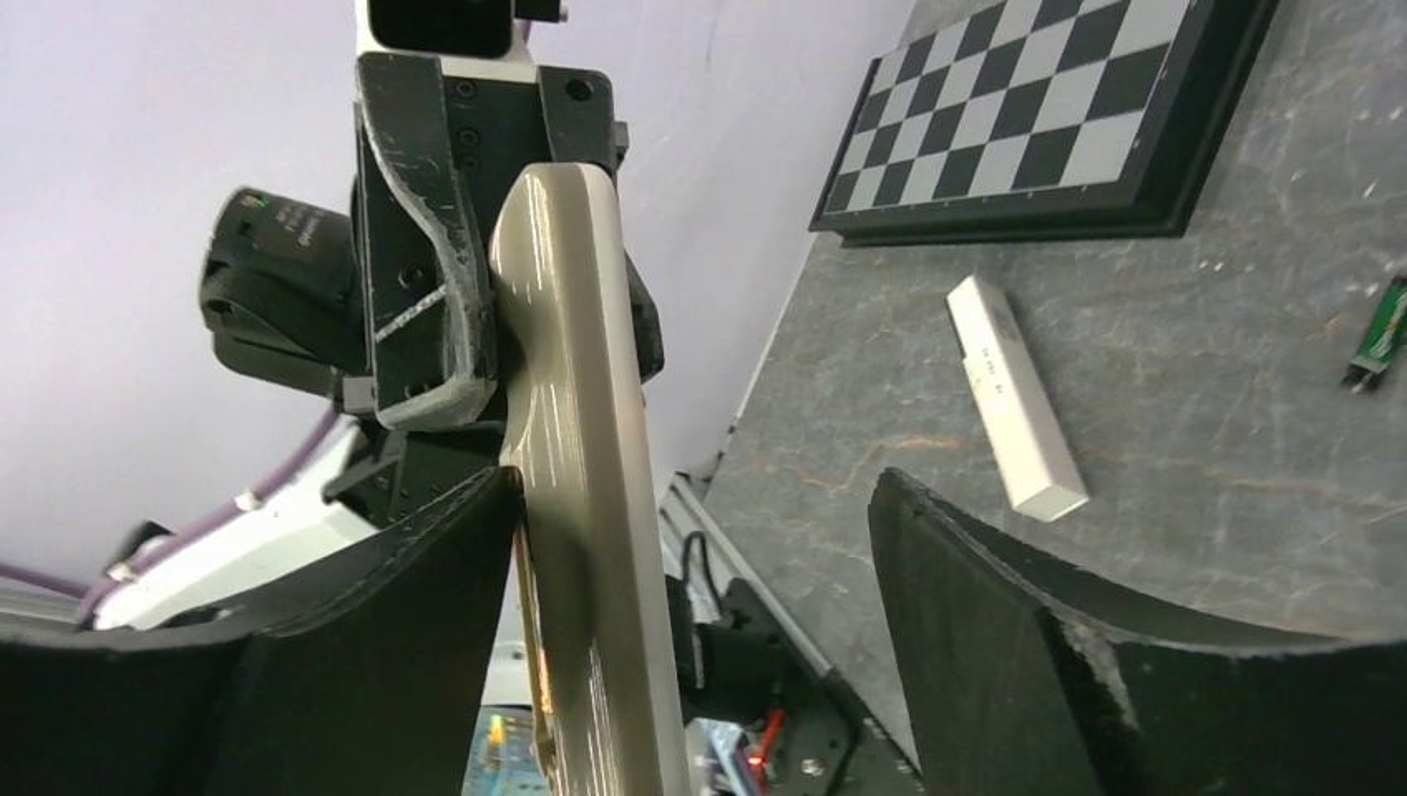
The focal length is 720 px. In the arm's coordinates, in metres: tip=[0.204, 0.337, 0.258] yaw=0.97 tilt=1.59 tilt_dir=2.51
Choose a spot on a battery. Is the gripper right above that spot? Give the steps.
Battery: pixel (1384, 335)
Spot straight below the gripper: (692, 480)
Error right in the image ≈ 0.080 m
Error up in the image ≈ 0.099 m
Image right, in the arm's axes = (cos(yaw), sin(yaw)) = (cos(0.97), sin(0.97)) = (0.565, 0.825)
Image up, in the arm's axes = (-sin(yaw), cos(yaw)) = (-0.825, 0.565)
Move = error right × image right + error up × image up = 0.080 × (0.565, 0.825) + 0.099 × (-0.825, 0.565) = (-0.036, 0.122) m
Target = tip + move = (0.204, 0.337) + (-0.036, 0.122) = (0.168, 0.459) m
Length of the move = √((-0.036)² + 0.122²) = 0.127 m
Lined up (within 0.02 m)? 0.127 ≥ 0.02, so no
